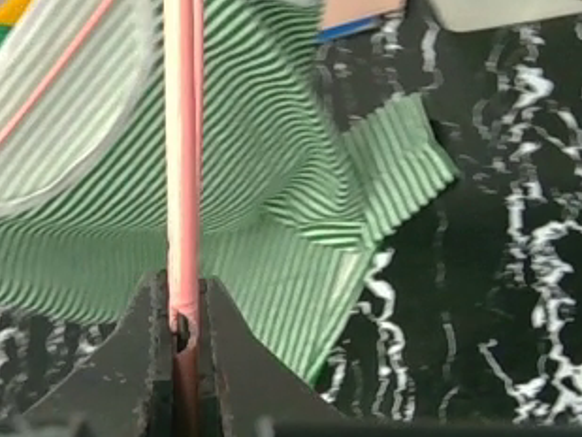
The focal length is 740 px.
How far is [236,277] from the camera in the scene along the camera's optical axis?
0.714 meters

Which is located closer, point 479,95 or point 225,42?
point 225,42

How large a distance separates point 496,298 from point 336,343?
0.137m

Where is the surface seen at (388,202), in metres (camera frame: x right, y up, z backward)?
(0.084, 0.015, -0.669)

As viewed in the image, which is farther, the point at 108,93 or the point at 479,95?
the point at 479,95

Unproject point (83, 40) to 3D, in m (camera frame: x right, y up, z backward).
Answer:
(-0.124, 0.107, -0.429)

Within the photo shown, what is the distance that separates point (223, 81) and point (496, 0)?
0.295 meters

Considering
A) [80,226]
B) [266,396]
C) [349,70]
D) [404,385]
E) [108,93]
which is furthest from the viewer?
[349,70]

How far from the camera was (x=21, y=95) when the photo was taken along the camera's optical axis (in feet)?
1.390

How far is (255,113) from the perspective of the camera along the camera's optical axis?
0.548 metres

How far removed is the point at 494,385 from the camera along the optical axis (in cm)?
57.6

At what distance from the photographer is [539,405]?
1.827 ft

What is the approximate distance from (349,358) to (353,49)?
1.062 feet

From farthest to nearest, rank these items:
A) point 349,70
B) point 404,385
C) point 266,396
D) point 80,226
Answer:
point 349,70, point 404,385, point 80,226, point 266,396

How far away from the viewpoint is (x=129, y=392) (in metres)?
0.087

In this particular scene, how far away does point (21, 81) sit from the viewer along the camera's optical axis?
0.419m

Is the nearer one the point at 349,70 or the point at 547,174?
the point at 547,174

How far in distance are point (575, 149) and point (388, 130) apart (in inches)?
6.13

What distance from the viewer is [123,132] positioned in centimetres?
48.0

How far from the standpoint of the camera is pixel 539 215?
614 mm

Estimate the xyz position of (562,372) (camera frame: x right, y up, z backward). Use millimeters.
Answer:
(192, -110, -559)

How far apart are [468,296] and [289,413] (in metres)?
0.551

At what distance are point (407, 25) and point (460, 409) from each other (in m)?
0.380
